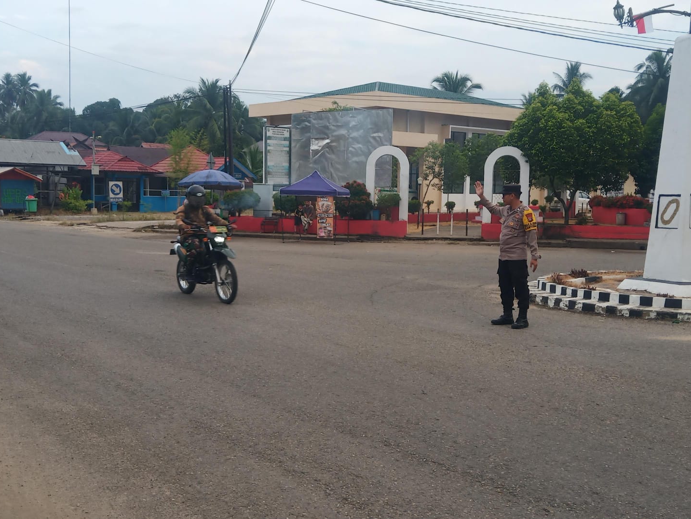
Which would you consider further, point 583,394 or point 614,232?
point 614,232

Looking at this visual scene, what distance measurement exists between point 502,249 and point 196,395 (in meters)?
4.73

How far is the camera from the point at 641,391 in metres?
5.75

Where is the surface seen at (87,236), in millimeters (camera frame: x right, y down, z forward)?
(-9203, -809, 24430)

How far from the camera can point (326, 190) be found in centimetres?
2340

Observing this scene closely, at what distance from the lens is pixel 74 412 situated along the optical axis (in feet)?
16.9

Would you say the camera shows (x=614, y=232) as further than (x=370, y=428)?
Yes

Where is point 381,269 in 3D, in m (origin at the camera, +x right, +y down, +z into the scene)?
(0.80, 0.22, 15.08)

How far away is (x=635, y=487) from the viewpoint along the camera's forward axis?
3.89 meters

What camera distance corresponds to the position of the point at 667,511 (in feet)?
11.8

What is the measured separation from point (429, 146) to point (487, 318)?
23334mm

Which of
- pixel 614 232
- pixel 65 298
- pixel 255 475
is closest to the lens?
pixel 255 475

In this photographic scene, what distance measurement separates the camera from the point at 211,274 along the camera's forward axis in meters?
10.4

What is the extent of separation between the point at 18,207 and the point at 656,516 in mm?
43308

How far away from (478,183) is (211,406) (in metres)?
5.24

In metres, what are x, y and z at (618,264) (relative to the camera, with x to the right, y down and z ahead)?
(6.85, 0.12, 17.20)

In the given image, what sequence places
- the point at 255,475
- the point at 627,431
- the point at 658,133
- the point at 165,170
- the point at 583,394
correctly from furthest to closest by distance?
the point at 165,170 → the point at 658,133 → the point at 583,394 → the point at 627,431 → the point at 255,475

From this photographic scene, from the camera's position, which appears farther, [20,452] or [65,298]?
[65,298]

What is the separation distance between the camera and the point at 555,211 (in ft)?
127

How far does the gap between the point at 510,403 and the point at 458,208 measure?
123 ft

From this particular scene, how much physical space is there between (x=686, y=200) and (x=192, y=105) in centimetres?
5060

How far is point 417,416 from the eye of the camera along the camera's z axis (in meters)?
5.06

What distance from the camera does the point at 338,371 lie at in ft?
20.7
